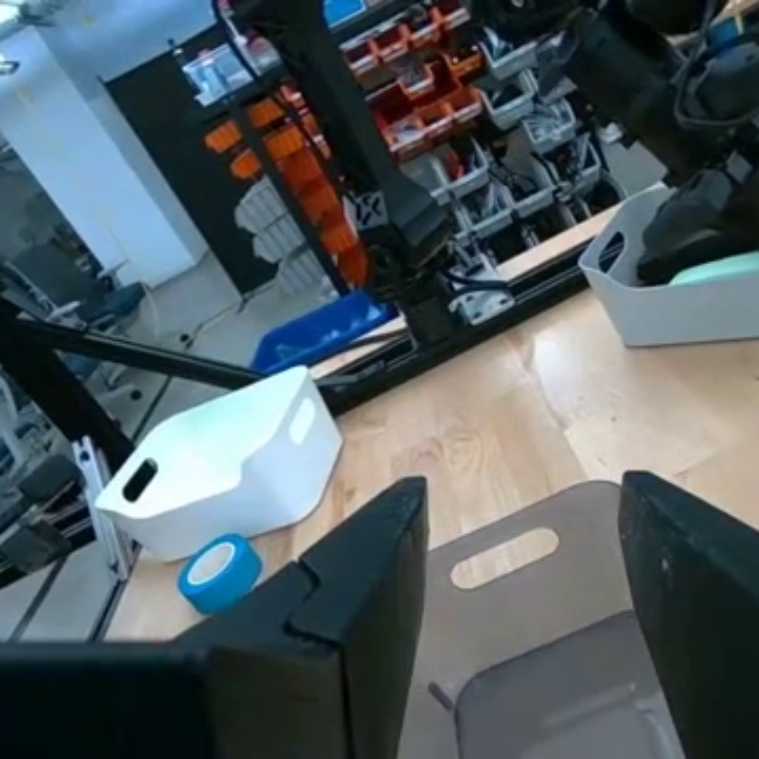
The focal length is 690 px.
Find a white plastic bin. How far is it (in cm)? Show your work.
Position in the image: (235, 485)
Edge pixels: (110, 518), (335, 428)
Size in the image = √((335 - 110)² + (518 - 428)²) = 242 px
True size ≈ 20.9 cm
Depth = focal length × true size / size in the image = 690 × 20.9 / 242 = 59.6 cm
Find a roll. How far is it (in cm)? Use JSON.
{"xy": [222, 572], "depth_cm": 52.2}
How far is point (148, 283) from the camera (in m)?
4.83
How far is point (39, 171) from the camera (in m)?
4.45
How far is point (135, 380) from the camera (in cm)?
373.1
